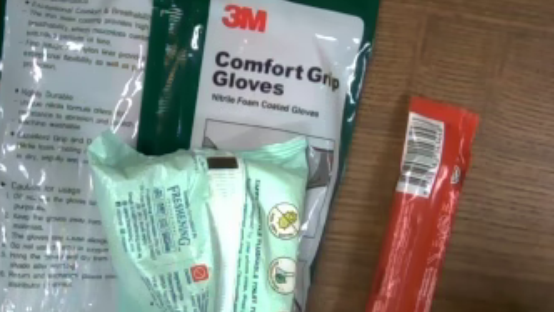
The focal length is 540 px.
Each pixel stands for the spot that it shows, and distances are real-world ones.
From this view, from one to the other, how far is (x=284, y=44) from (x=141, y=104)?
0.058 metres

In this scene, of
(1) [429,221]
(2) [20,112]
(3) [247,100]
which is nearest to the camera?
(2) [20,112]

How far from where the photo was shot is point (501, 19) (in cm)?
24.3

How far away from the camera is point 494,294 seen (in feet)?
0.817

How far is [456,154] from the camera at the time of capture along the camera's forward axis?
233mm

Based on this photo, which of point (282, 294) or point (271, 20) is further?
point (271, 20)

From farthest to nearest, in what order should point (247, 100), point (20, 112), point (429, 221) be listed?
point (429, 221) → point (247, 100) → point (20, 112)

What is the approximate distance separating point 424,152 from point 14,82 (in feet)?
0.522

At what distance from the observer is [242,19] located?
0.669 feet

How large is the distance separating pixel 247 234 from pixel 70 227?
0.065 metres

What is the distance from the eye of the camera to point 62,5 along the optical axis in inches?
7.41

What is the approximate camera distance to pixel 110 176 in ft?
0.557

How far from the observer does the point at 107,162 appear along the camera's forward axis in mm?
173

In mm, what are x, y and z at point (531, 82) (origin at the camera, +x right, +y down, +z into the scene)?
(108, -31, 247)

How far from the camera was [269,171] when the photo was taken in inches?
7.51

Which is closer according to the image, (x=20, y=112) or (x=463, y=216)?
(x=20, y=112)

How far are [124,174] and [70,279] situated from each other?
0.164ft

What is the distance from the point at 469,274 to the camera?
246mm

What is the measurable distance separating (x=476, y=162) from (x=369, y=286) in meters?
0.070

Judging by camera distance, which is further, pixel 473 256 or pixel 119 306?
pixel 473 256

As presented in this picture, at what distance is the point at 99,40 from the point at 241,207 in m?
0.078

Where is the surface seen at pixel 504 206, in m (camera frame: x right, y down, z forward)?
(0.099, 0.022, 0.247)

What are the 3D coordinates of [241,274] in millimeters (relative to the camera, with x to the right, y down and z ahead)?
(-12, 40, 181)
